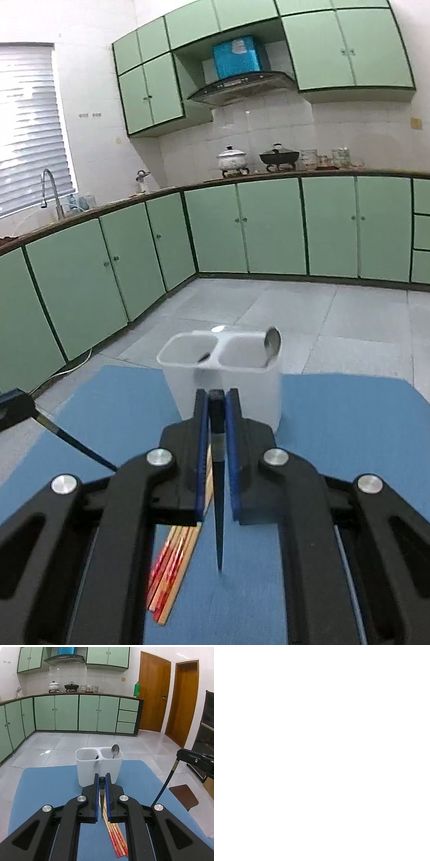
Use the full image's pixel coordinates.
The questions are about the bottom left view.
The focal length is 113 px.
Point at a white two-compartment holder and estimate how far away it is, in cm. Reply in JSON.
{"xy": [100, 767], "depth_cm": 34.9}
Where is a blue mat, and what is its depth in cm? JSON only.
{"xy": [50, 787], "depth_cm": 35.2}
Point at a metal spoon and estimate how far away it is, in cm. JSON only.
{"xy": [114, 750], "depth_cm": 39.1}
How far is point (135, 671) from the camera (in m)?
2.033
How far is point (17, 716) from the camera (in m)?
1.315
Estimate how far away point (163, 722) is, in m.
2.648
